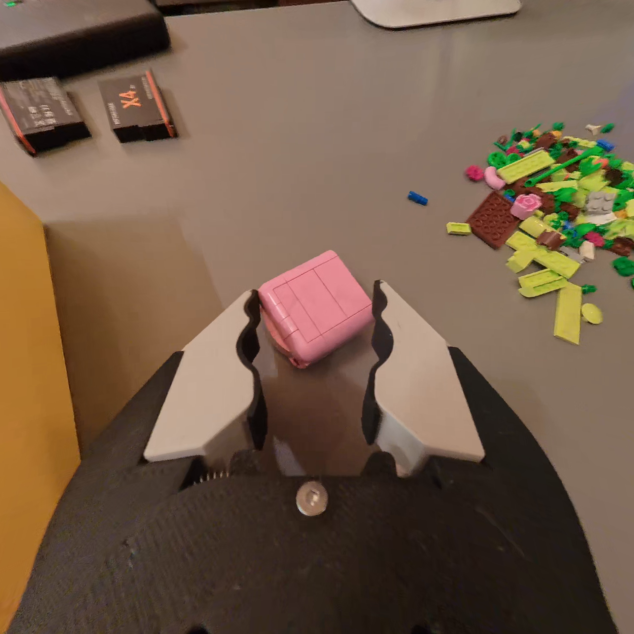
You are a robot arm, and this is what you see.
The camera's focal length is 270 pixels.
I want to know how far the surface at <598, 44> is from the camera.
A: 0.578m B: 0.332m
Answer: B
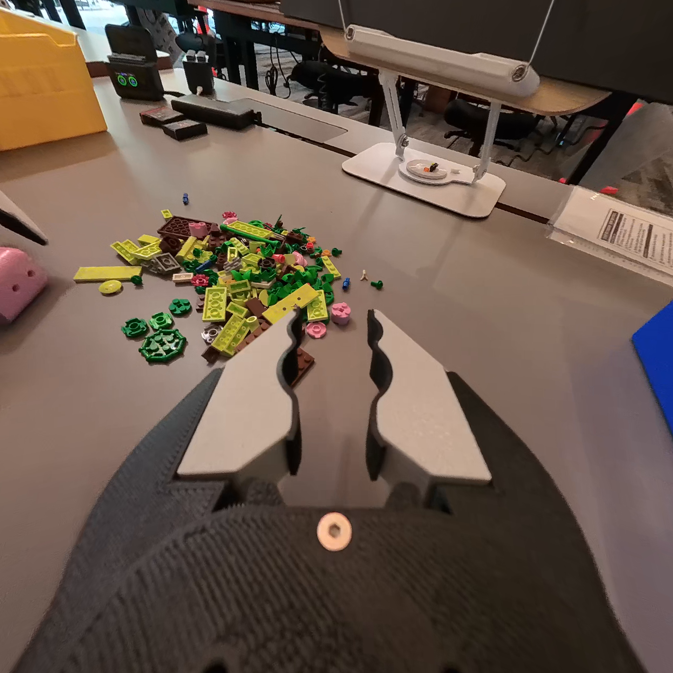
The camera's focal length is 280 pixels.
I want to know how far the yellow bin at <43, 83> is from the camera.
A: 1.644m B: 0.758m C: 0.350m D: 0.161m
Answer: C
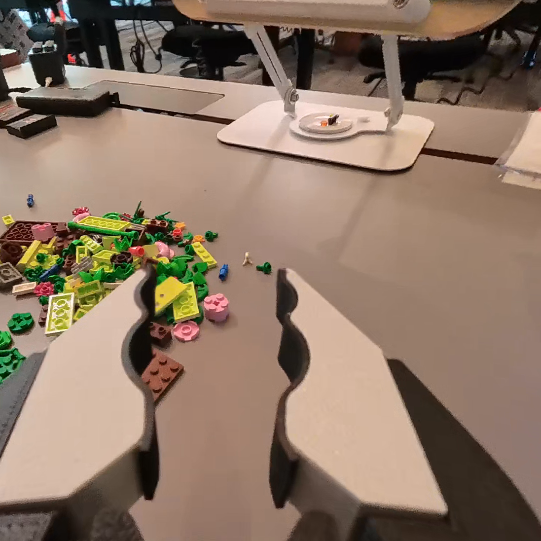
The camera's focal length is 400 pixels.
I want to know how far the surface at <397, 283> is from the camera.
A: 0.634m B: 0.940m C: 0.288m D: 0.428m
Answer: C
